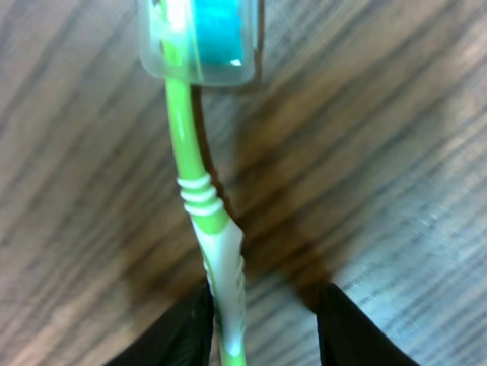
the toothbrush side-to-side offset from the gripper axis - left by 14 mm
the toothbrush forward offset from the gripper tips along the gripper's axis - 10 mm
